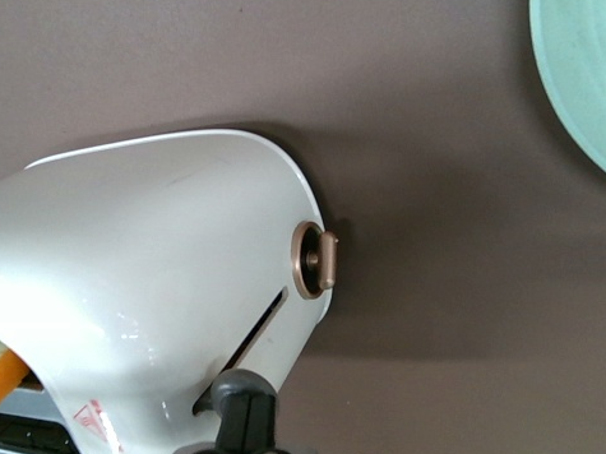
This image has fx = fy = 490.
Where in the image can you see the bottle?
not in frame
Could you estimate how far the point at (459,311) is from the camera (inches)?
11.1
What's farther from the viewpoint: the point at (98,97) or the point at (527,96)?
point at (98,97)
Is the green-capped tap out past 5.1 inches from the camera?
not in the image
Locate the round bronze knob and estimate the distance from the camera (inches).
(315,260), 9.8 inches
